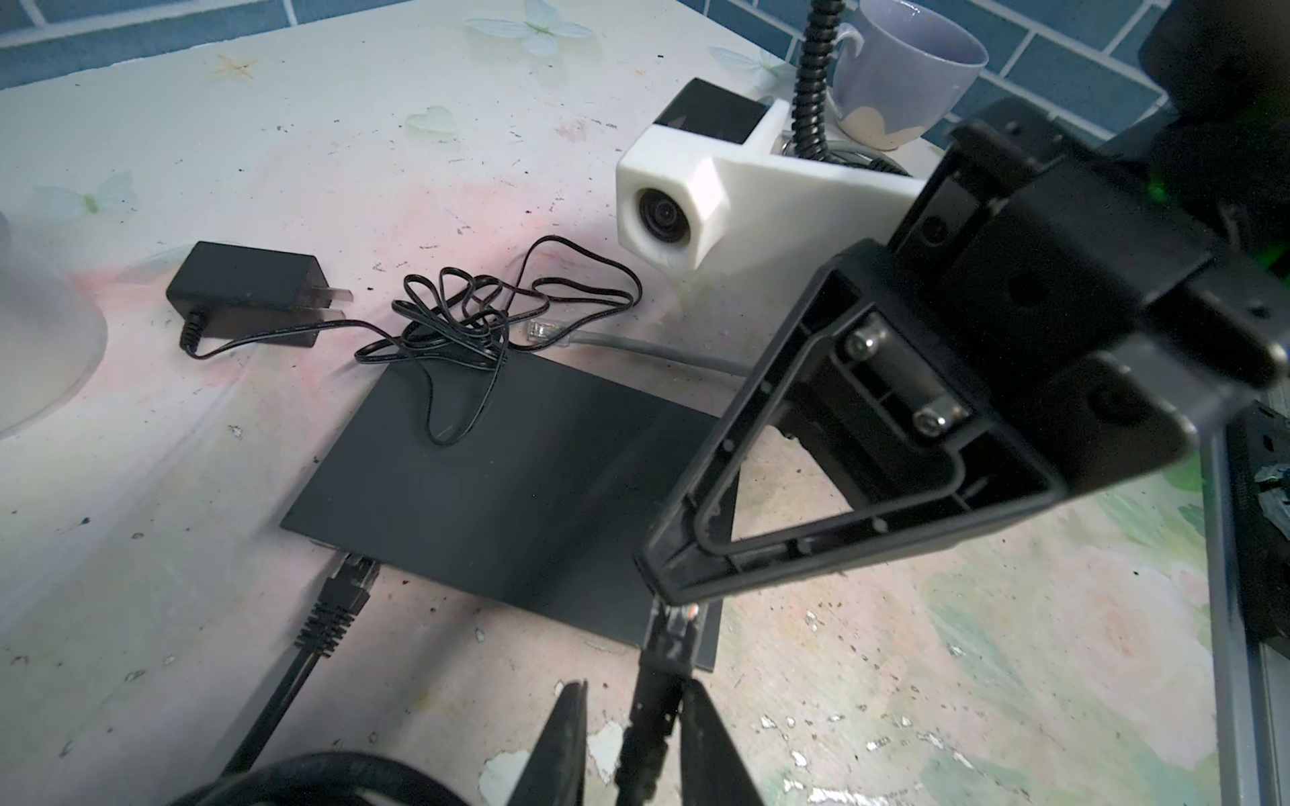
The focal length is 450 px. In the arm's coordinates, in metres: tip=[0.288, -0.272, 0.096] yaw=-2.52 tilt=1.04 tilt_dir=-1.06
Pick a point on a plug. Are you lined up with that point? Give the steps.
Plug: pixel (676, 625)
Spot straight below the gripper: (624, 701)
Gap right in the image ≈ 0.008 m
Gap up in the image ≈ 0.011 m
Image right, in the arm's axes = (cos(yaw), sin(yaw)) = (cos(-2.52), sin(-2.52)) = (-0.813, -0.582)
Image up, in the arm's axes = (-sin(yaw), cos(yaw)) = (0.582, -0.813)
Move = gap right × image right + gap up × image up = 0.008 × (-0.813, -0.582) + 0.011 × (0.582, -0.813) = (0.000, -0.014) m
Goal = tip + move = (0.288, -0.272) + (0.000, -0.014) = (0.288, -0.286) m
Distance to move = √(0.000² + (-0.014)²) = 0.014 m
Lined up (within 0.02 m)? 0.014 < 0.02, so yes
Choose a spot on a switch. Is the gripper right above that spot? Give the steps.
Switch: pixel (502, 489)
Spot straight below the gripper: (624, 701)
Gap right in the image ≈ -0.036 m
Gap up in the image ≈ 0.073 m
Image right, in the arm's axes = (cos(yaw), sin(yaw)) = (cos(-2.52), sin(-2.52)) = (-0.813, -0.582)
Image up, in the arm's axes = (-sin(yaw), cos(yaw)) = (0.582, -0.813)
Move = gap right × image right + gap up × image up = -0.036 × (-0.813, -0.582) + 0.073 × (0.582, -0.813) = (0.072, -0.038) m
Goal = tip + move = (0.288, -0.272) + (0.072, -0.038) = (0.360, -0.310) m
Distance to move = √(0.072² + (-0.038)²) = 0.081 m
Lined up (within 0.02 m)? 0.081 ≥ 0.02, so no
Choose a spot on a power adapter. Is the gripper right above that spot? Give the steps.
Power adapter: pixel (244, 286)
Spot straight below the gripper: (624, 701)
Gap right in the image ≈ -0.158 m
Gap up in the image ≈ 0.155 m
Image right, in the arm's axes = (cos(yaw), sin(yaw)) = (cos(-2.52), sin(-2.52)) = (-0.813, -0.582)
Image up, in the arm's axes = (-sin(yaw), cos(yaw)) = (0.582, -0.813)
Move = gap right × image right + gap up × image up = -0.158 × (-0.813, -0.582) + 0.155 × (0.582, -0.813) = (0.219, -0.034) m
Goal = tip + move = (0.288, -0.272) + (0.219, -0.034) = (0.507, -0.306) m
Distance to move = √(0.219² + (-0.034)²) = 0.222 m
Lined up (within 0.02 m)? 0.222 ≥ 0.02, so no
